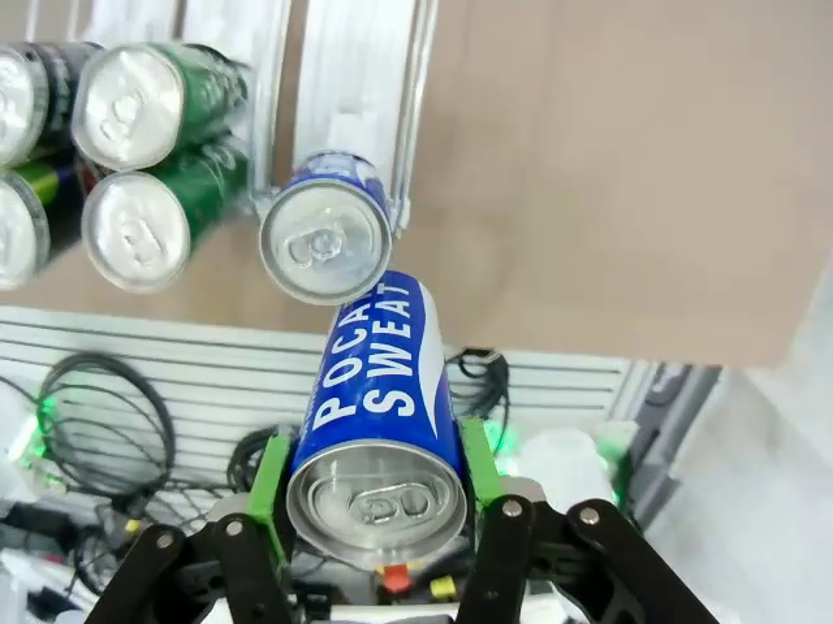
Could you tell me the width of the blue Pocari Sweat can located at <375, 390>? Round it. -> 4 cm
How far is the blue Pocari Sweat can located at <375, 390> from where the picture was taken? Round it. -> 13 cm
